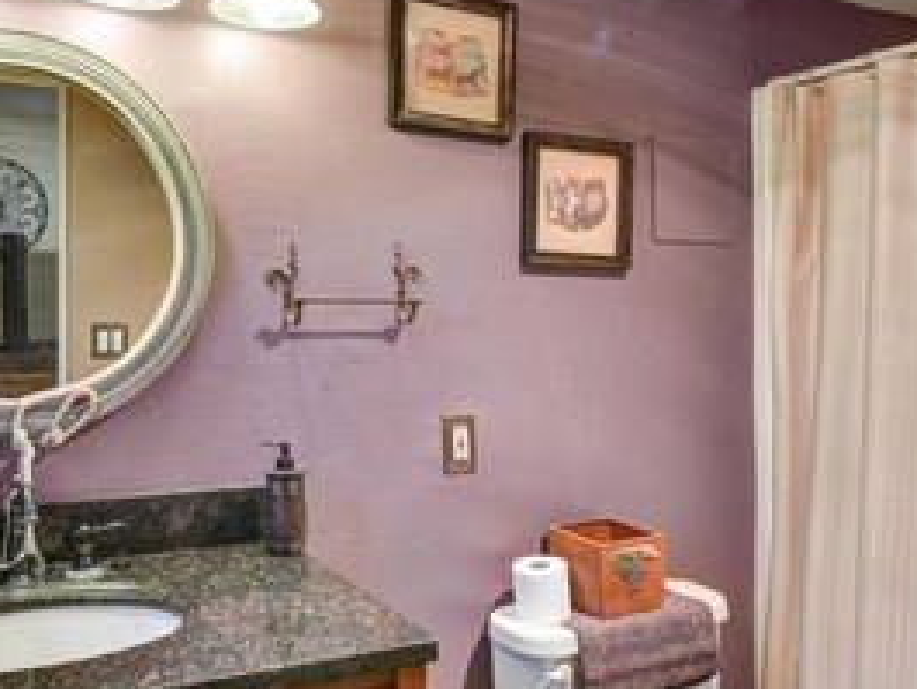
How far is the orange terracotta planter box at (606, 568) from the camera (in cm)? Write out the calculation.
Endpoints: (545, 550), (667, 550)
Actual size ≈ 23.5 cm
Size in the image = 667 − 545 = 122 px
Focal length ≈ 860 px
Depth = focal length × actual size / size in the image = 860 × 23.5 / 122 = 165.7 cm
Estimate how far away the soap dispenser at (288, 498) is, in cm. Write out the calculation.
Endpoints: (283, 440), (286, 557)
Actual size ≈ 20.3 cm
Size in the image = √((286 − 283)² + (557 − 440)²) = 117 px
Depth = focal length × actual size / size in the image = 860 × 20.3 / 117 = 149.2 cm
